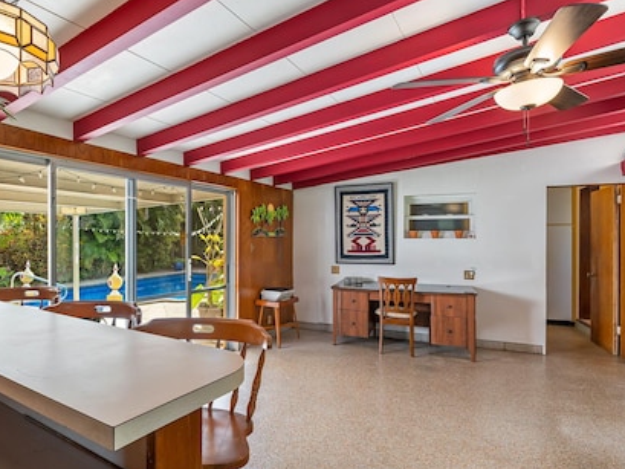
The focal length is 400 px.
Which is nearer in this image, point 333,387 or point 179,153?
point 333,387

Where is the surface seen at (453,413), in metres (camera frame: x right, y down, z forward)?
(1.09, 1.45, 3.40)

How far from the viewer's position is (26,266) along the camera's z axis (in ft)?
9.99

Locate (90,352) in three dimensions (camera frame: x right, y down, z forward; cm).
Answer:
(-58, 31, 97)

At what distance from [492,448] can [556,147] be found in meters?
4.11

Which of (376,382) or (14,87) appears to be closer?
(14,87)

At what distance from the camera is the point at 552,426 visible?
325 centimetres

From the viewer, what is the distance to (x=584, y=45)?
301 centimetres

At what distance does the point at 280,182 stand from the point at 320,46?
3777 millimetres

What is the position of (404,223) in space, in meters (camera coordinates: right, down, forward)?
(1.27, -0.14, 6.20)

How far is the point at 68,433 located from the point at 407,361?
14.2ft

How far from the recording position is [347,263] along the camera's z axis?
254 inches

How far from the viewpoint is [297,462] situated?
2466mm

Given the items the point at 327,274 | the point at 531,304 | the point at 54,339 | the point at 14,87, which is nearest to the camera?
the point at 54,339

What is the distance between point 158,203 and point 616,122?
5.15 m

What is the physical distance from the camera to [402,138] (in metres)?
4.86

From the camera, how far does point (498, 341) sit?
5.65m

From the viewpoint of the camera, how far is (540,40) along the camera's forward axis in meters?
2.20

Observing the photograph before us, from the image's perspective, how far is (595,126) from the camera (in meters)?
5.09

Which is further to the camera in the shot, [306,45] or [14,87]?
[306,45]

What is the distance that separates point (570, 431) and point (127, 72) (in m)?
4.02

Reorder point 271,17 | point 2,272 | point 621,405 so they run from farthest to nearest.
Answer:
point 621,405 → point 2,272 → point 271,17

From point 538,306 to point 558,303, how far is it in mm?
2541
